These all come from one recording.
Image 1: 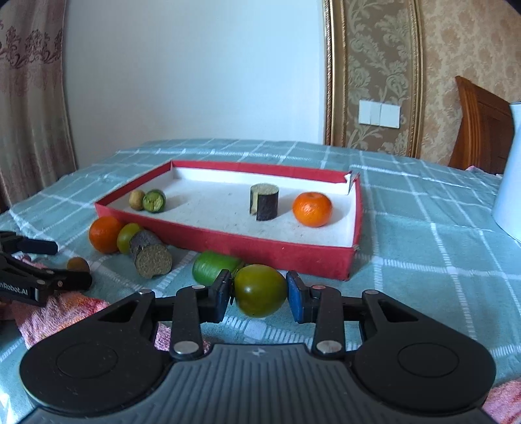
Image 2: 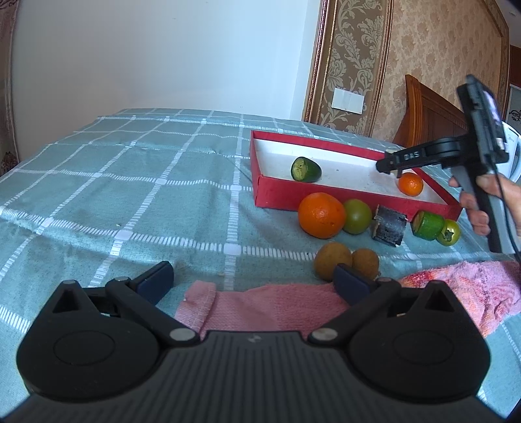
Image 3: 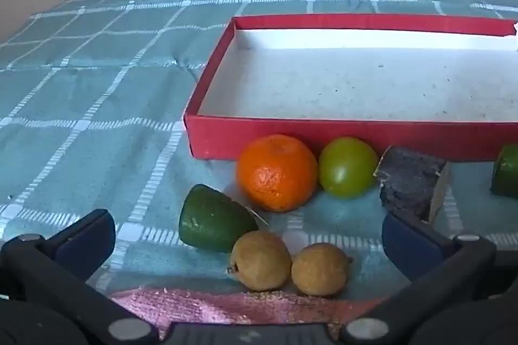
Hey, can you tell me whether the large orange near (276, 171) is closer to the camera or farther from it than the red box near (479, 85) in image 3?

Closer.

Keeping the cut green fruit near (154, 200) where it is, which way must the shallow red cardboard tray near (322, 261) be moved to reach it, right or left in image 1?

Left.

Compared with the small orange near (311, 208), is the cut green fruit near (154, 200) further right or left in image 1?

Left.

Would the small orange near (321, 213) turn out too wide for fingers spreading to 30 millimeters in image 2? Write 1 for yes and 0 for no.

1

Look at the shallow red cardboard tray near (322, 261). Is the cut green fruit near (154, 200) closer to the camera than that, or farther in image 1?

Farther.

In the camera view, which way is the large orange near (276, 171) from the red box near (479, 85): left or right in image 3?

Left.

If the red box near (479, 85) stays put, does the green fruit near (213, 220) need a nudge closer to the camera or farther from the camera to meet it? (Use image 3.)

Farther.

